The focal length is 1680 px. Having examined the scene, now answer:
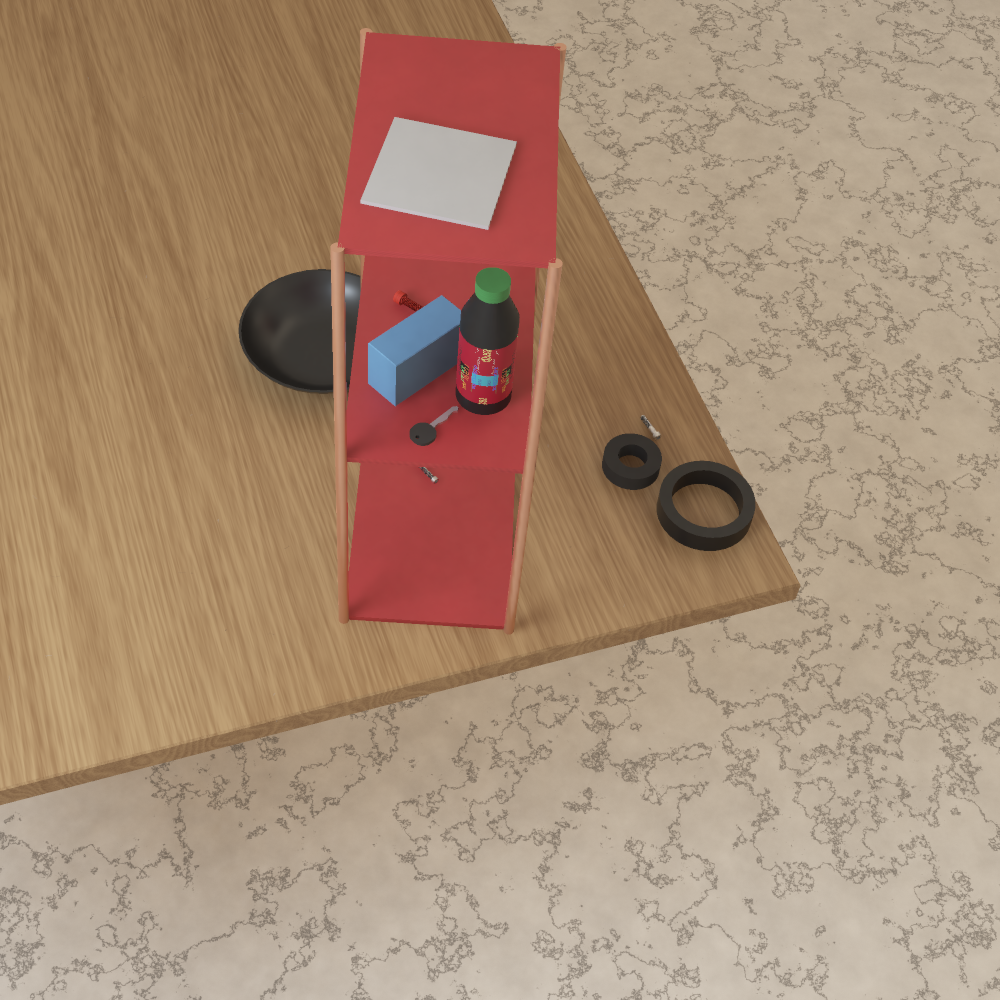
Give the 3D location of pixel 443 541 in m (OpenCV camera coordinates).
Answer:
(-0.059, 0.043, 1.737)

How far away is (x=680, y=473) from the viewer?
1.789m

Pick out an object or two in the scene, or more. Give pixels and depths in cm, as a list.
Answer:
- key (429, 430): 149.1 cm
- bottle (487, 345): 143.7 cm

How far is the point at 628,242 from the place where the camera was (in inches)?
130.17

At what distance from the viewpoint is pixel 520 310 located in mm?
1591

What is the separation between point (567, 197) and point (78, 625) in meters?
0.818

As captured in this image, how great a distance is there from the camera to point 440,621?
167.7 cm

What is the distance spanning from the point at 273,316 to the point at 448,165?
615mm

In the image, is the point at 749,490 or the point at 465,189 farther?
the point at 749,490

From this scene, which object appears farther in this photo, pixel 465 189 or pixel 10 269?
pixel 10 269

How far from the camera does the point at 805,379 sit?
3.117 meters

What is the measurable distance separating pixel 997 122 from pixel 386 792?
205.4 cm

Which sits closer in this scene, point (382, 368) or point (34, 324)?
point (382, 368)

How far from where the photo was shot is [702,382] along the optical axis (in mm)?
3096

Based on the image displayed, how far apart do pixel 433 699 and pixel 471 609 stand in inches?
39.01

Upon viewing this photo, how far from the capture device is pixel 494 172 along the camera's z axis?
1.324m

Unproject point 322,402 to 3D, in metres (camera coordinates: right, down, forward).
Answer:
(-0.195, -0.107, 1.847)

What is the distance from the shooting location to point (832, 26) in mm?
3767
